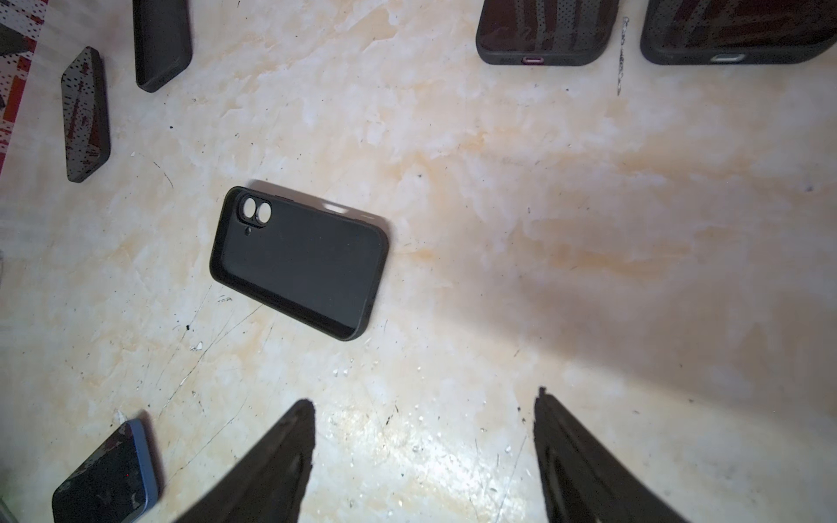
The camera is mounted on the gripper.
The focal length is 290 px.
Would taping a card over the left half of the image leave the slim phone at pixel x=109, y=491 mostly uncovered?
a: yes
b: no
=> b: no
If the image were rotated by four quarter turns, would the slim phone sit on the right or left?
a: left
b: right
=> a: left
